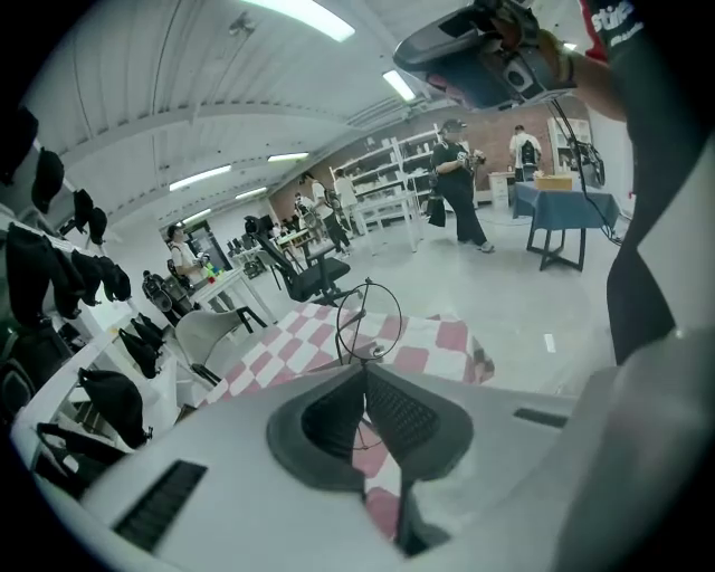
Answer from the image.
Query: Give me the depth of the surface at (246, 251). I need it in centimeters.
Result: Around 424.1 cm
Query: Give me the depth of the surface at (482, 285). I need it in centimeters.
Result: Around 131.2 cm
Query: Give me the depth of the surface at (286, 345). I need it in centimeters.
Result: Around 49.4 cm
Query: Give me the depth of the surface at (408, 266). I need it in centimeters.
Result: Around 206.4 cm
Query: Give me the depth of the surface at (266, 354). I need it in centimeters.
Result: Around 48.0 cm
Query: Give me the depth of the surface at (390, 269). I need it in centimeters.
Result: Around 215.1 cm
